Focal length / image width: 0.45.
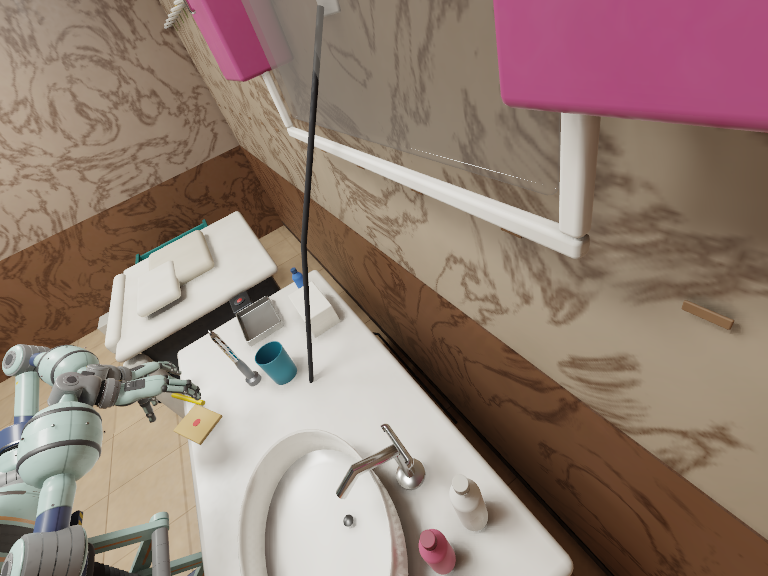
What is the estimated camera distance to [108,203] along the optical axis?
323.4 centimetres

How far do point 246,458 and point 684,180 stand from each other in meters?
1.124

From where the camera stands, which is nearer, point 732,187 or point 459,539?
point 732,187

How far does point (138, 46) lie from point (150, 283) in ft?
7.773

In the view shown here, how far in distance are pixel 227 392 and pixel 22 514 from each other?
1.727ft

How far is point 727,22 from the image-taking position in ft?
0.522

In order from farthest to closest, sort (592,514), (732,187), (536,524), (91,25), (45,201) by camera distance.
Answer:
(45,201) → (91,25) → (592,514) → (536,524) → (732,187)

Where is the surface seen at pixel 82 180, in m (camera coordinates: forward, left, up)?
(3.072, 2.584, 0.921)

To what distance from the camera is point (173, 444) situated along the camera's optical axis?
2263mm

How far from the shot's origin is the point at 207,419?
115.0 centimetres

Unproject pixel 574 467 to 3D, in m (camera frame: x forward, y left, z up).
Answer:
(1.002, -0.532, -0.502)

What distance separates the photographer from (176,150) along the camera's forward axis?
3.311 meters

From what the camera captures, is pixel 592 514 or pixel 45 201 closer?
pixel 592 514

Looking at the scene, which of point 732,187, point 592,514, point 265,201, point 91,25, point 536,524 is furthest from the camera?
point 265,201

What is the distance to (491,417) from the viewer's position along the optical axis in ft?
4.621

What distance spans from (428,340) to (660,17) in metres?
1.443

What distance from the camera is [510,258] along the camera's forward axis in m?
0.719

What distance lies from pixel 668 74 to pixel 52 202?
4.154 m

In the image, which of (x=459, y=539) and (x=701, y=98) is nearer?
(x=701, y=98)

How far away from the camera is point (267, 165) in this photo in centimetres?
276.3

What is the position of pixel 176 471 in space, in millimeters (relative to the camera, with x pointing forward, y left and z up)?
(2109, 1220, -1079)

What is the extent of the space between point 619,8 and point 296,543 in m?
1.006

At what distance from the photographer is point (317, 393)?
1111mm
